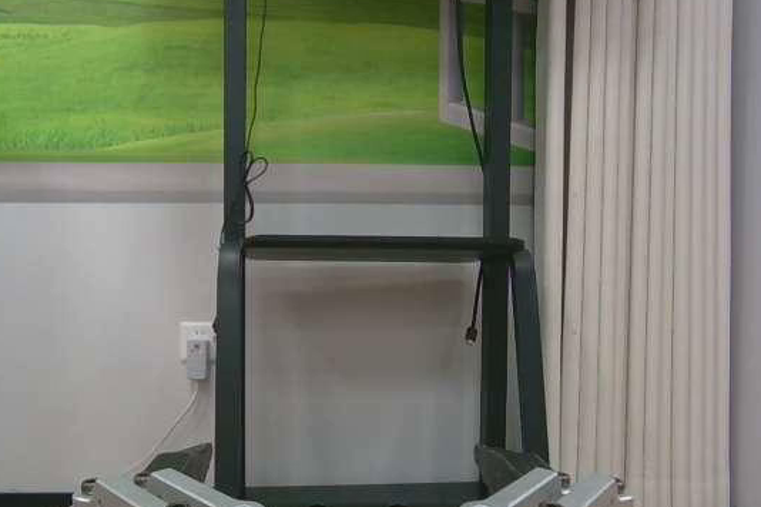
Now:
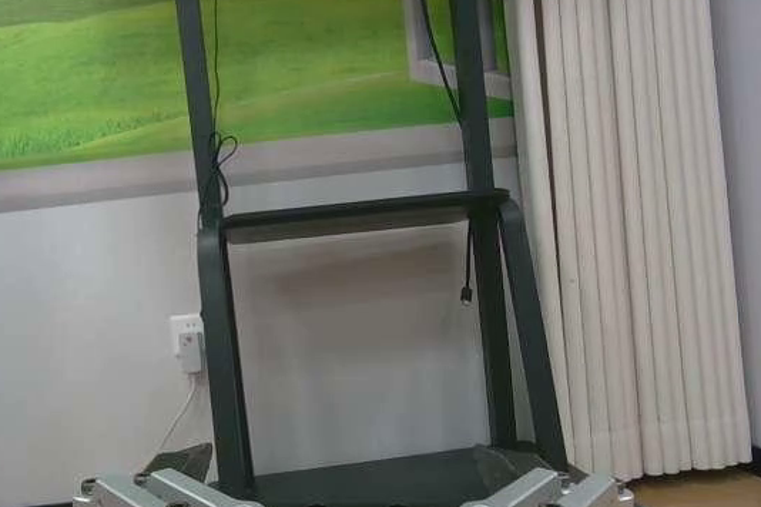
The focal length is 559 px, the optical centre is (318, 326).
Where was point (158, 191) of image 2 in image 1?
[184, 199]
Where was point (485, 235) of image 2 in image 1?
[496, 280]
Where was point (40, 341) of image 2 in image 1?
[51, 331]
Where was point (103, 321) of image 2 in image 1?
[115, 319]
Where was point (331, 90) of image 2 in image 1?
[362, 121]
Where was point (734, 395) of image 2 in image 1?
[718, 459]
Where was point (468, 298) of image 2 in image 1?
[472, 338]
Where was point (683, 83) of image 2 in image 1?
[699, 155]
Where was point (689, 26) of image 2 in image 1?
[709, 102]
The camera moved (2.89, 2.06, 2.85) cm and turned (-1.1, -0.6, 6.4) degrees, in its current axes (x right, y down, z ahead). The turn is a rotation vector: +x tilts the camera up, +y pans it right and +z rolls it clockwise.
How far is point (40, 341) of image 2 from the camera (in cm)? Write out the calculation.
In image 1: (51, 331)
Lens distortion: small
Corrected for the turn = (51, 331) rotated by (1.1, 0.6, -6.4) degrees = (60, 350)
Shift in x = 60 - 40 = 20 px
Pixels from centre = 60 - 318 = -258 px
Depth = (focal length × move right - pixels from centre × move ahead) / shift = (559 × 2.89 - (-258) × 2.85) / 20 = (1615.51 - (-735.3)) / 20 = 2350.81 / 20 = 117.5 cm
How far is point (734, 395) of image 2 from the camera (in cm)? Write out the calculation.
In image 1: (718, 459)
Lens distortion: small
Corrected for the turn = (718, 459) rotated by (1.1, 0.6, -6.4) degrees = (737, 403)
Shift in y = 403 - 395 = 8 px, too small to triangulate
Estimated depth ≈ 107.0 cm
